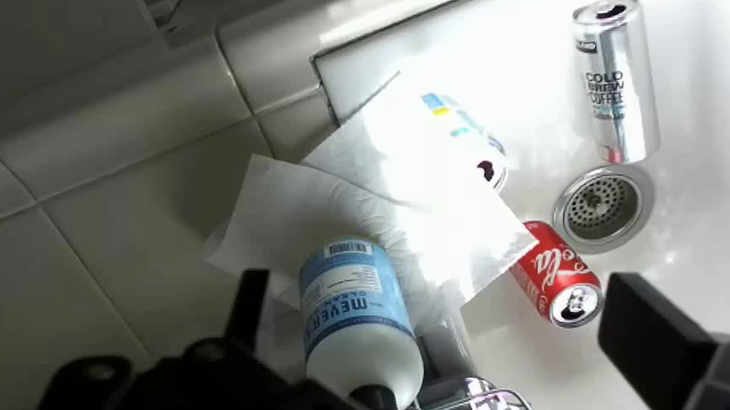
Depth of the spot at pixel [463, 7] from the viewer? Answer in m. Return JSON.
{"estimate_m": 0.370}
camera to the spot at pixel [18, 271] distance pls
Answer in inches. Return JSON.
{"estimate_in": 16.2}
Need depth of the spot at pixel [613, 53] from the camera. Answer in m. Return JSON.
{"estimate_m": 0.379}
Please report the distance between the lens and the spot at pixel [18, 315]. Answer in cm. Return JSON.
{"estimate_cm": 42.9}
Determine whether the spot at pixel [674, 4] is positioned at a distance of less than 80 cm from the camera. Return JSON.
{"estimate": true}
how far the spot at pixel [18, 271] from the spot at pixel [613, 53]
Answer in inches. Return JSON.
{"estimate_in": 16.2}
